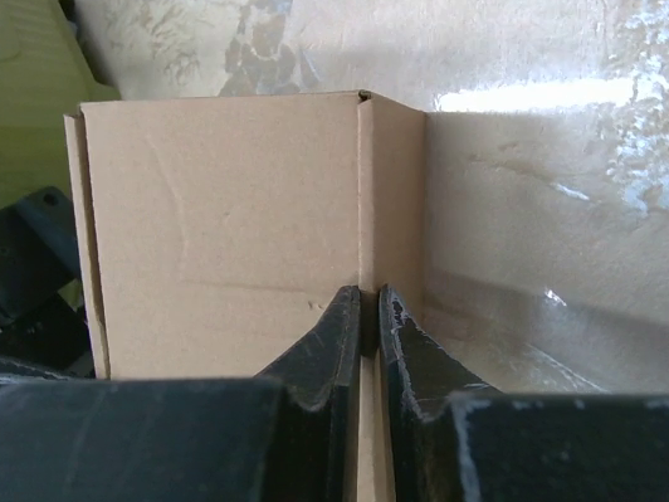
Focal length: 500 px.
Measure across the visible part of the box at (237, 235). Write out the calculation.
Physical size ~ 12.2 cm
Endpoints: (79, 242), (421, 229)
Size in pixels = sqrt((421 - 79)**2 + (242 - 229)**2) = 342 px
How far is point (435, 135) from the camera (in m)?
0.184
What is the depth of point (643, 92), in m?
0.134
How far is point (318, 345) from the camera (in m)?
0.097
